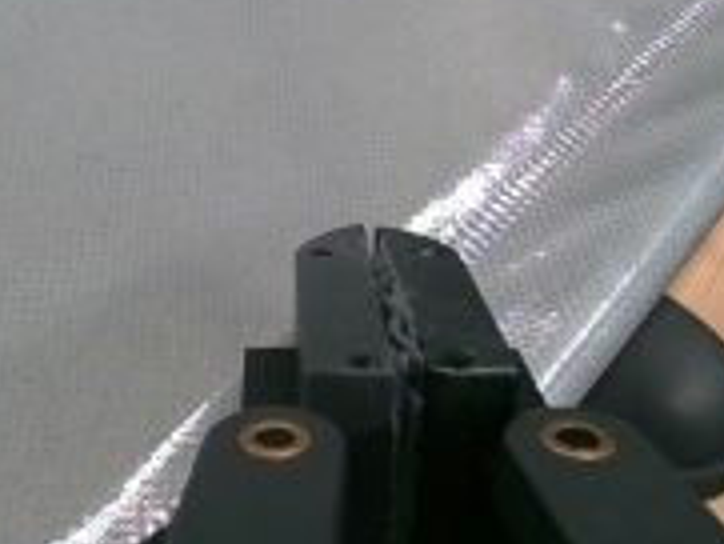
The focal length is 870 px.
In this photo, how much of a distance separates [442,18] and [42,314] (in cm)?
11.8

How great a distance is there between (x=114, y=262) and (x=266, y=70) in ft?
0.187

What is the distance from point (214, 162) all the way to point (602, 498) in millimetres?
123

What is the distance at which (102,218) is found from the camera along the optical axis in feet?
0.534

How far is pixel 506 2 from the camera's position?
0.218 m

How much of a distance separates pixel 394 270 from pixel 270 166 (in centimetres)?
8.0

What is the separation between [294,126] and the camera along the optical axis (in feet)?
0.604

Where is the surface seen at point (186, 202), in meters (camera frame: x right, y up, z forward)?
(-0.035, 0.014, 0.169)

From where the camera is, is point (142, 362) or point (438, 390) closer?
point (438, 390)

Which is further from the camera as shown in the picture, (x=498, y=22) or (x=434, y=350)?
(x=498, y=22)

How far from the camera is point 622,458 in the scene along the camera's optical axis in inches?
2.93

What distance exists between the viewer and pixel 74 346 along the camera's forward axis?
0.148 metres

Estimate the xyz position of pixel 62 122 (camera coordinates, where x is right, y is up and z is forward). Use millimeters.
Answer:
(-60, 30, 169)

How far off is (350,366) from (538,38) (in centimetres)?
15.3

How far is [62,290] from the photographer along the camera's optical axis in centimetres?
15.4

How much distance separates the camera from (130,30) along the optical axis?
18.3 cm

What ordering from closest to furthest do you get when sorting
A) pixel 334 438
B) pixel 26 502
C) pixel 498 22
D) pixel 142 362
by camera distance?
pixel 334 438 → pixel 26 502 → pixel 142 362 → pixel 498 22

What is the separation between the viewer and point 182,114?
0.583 feet

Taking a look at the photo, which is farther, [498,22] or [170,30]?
[498,22]

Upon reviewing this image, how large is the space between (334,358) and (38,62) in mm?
120

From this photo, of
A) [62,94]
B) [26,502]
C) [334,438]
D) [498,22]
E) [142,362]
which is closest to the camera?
[334,438]

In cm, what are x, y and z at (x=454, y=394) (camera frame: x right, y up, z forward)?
(0.9, -1.2, 8.3)

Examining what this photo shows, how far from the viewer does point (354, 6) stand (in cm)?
20.4
